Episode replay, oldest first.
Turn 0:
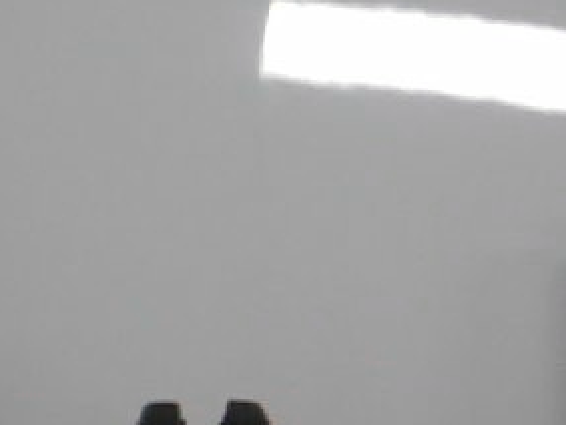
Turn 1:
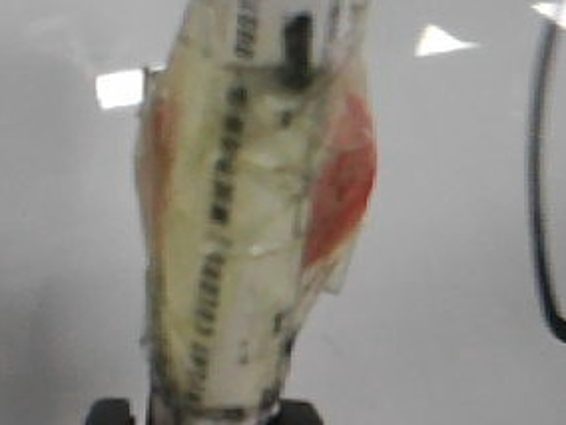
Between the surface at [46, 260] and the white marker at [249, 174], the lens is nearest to the white marker at [249, 174].
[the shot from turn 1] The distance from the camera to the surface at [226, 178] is 9.8 cm.
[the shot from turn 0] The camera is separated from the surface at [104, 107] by 28.8 cm.
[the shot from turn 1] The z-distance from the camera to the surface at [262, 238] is 10.1 cm.
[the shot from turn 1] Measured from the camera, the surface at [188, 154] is 9.9 cm away.
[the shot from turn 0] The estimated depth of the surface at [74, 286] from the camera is 27.3 cm.
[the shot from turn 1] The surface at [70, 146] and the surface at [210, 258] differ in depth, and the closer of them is the surface at [210, 258].
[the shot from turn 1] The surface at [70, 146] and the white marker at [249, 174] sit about 8.1 cm from each other.
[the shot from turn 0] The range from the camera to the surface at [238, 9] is 30.3 cm.
